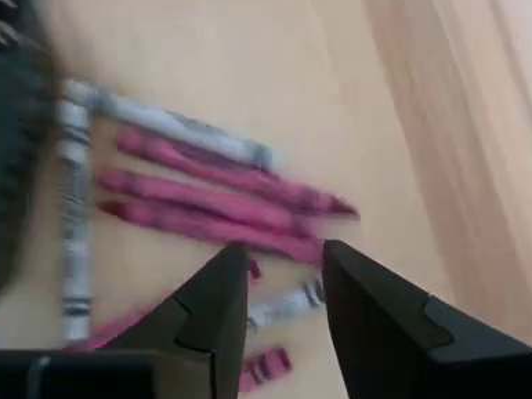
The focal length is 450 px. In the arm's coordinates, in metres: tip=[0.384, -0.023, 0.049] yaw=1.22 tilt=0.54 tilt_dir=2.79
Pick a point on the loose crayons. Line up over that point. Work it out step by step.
Loose crayons: at (206, 195)
Spot straight below the gripper: (280, 257)
Gap right in the picture ≈ -0.026 m
Gap up in the picture ≈ 0.022 m
Picture right, in the arm's axes = (cos(yaw), sin(yaw)) = (cos(1.22), sin(1.22)) = (0.344, 0.939)
Picture up, in the arm's axes = (-sin(yaw), cos(yaw)) = (-0.939, 0.344)
Move = gap right · picture right + gap up · picture up = -0.026 · (0.344, 0.939) + 0.022 · (-0.939, 0.344) = (-0.030, -0.017) m
Goal = tip + move = (0.384, -0.023) + (-0.030, -0.017) = (0.354, -0.040) m
Length of the move = √((-0.030)² + (-0.017)²) = 0.034 m
Lined up already (within 0.02 m)? 0.034 ≥ 0.02, so no
